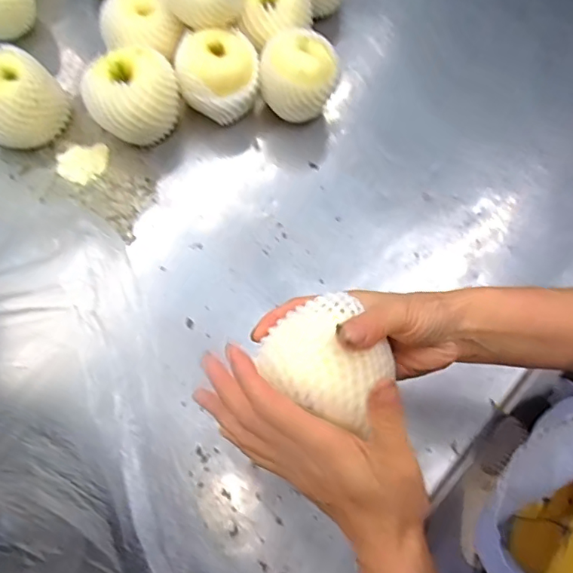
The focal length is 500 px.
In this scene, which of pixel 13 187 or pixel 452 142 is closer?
pixel 13 187

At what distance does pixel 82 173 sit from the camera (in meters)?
0.585

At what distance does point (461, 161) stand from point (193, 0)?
367 millimetres

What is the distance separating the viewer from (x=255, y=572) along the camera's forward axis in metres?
0.449

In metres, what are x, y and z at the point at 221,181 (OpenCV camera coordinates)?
(-0.077, -0.125, 0.595)

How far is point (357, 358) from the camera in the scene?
0.980 feet

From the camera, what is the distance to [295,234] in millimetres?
573

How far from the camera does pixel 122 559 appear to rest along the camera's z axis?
300mm

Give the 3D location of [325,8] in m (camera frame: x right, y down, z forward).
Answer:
(0.052, -0.374, 0.675)

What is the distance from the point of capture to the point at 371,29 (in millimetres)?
703

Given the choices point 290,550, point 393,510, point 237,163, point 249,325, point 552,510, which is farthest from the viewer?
point 237,163

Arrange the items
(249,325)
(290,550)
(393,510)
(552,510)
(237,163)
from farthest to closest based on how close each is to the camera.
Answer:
(237,163) → (249,325) → (290,550) → (552,510) → (393,510)

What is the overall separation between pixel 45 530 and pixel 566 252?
58.4 cm

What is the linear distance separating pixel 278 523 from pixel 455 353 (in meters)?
0.242

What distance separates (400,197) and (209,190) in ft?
0.747

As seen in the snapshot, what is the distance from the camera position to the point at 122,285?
0.376 m

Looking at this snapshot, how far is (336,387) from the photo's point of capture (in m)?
0.289

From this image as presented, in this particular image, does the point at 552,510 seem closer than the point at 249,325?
Yes

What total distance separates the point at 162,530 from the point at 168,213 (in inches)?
13.82

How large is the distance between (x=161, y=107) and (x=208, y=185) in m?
0.099

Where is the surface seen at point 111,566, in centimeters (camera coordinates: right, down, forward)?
(-10.3, 16.5, 29.5)

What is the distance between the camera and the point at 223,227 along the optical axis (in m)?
0.571

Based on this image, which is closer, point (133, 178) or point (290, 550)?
point (290, 550)
